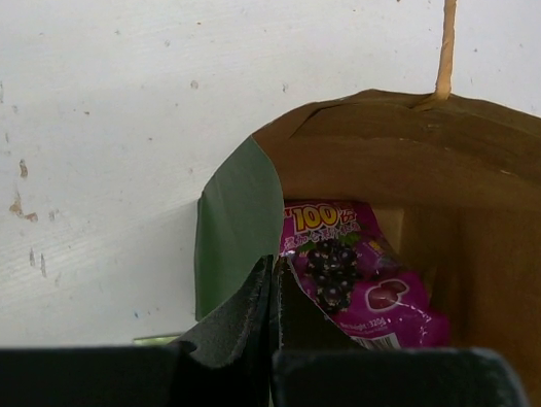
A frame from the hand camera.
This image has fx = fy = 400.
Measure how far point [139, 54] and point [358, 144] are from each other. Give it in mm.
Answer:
252mm
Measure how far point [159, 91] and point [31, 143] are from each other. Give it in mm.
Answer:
116mm
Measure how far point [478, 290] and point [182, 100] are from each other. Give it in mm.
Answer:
304mm
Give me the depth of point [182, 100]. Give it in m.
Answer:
0.381m
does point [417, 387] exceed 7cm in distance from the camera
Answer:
no
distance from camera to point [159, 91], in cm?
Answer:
37.7cm
